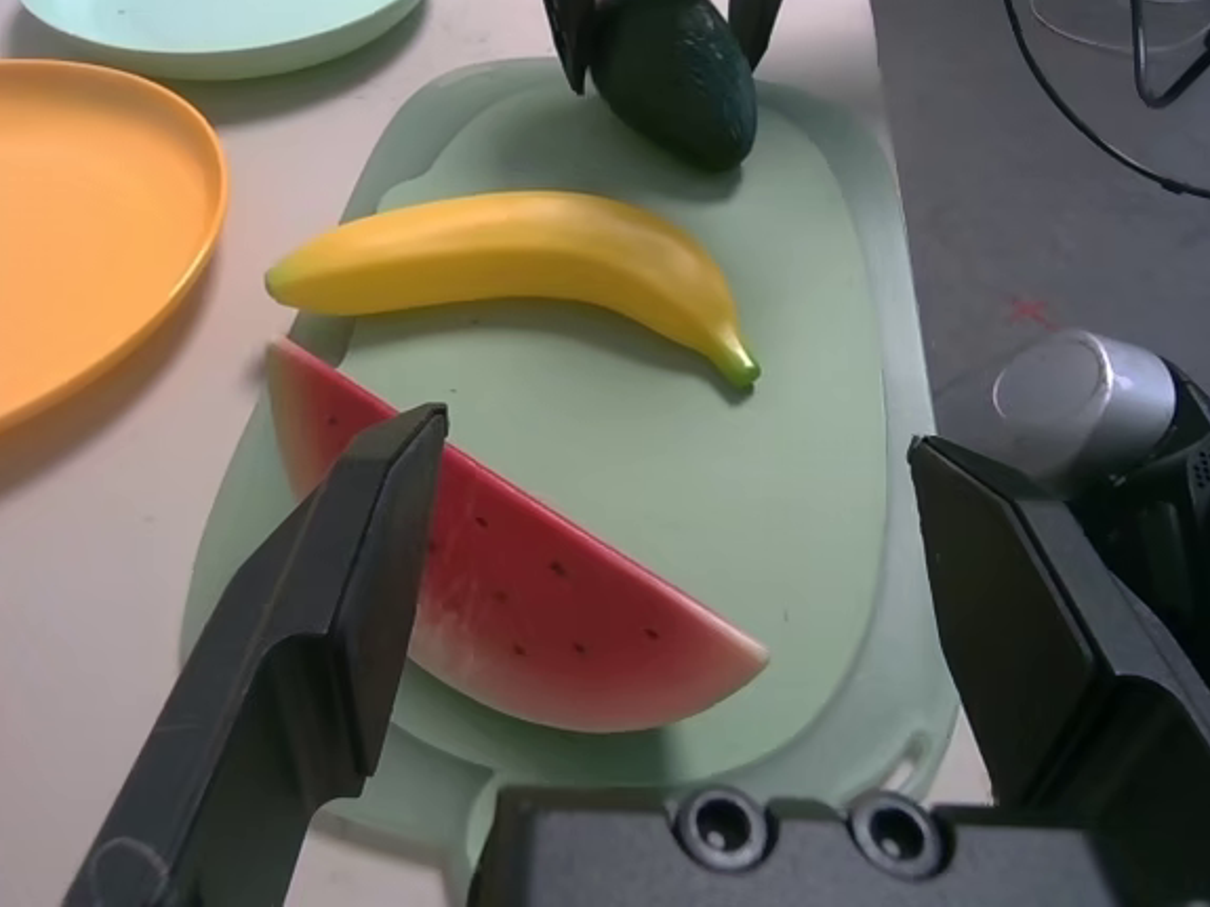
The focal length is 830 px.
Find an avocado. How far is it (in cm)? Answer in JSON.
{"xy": [668, 64], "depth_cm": 32.2}
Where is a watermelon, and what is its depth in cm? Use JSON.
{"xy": [537, 621], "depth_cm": 17.3}
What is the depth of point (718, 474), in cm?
24.6
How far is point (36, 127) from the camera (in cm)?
31.9
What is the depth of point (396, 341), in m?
0.267
